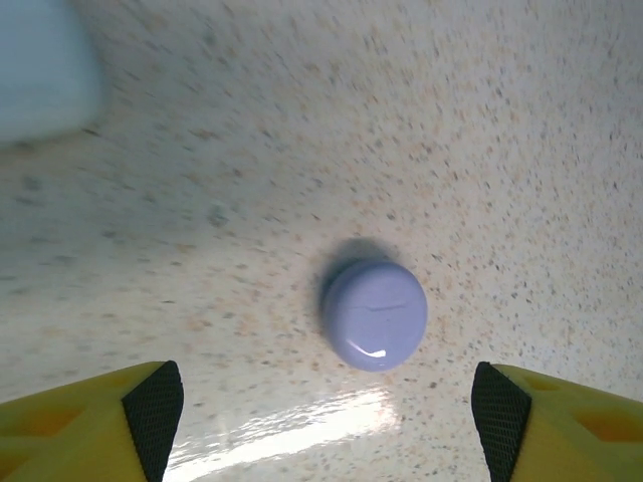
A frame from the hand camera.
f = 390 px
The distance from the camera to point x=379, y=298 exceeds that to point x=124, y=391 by 9 centimetres.
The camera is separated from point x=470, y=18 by 21 centimetres.
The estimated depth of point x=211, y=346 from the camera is 16 centimetres.
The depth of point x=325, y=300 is 17 centimetres.
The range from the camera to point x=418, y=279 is 20 centimetres.
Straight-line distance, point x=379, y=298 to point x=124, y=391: 11 centimetres.
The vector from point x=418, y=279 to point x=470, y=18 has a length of 14 centimetres.
